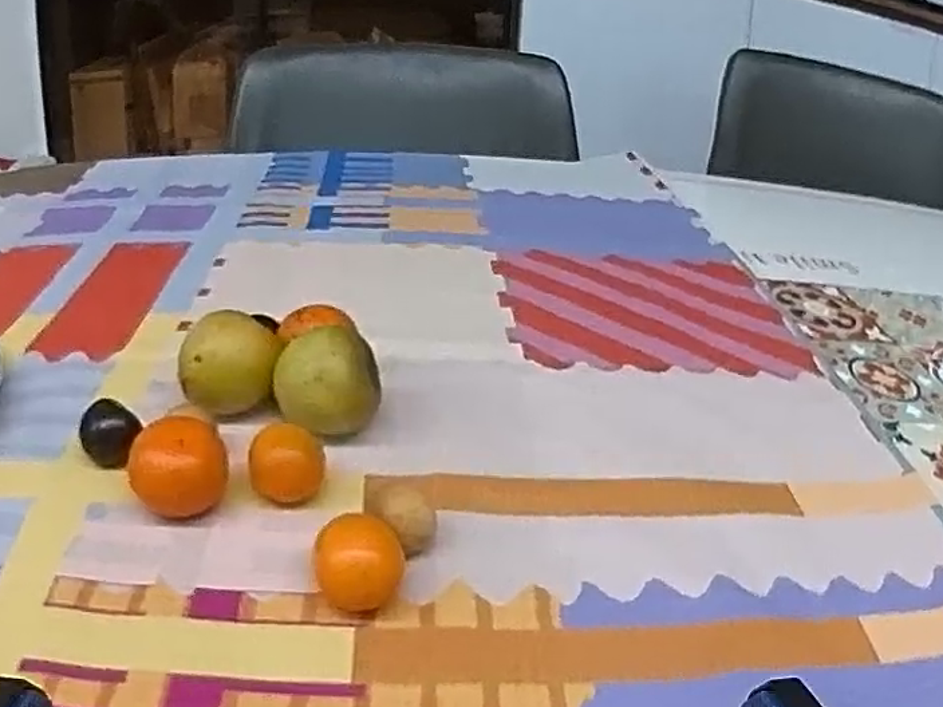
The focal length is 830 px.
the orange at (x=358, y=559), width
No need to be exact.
0.03 m
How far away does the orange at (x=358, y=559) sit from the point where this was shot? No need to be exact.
0.28 m
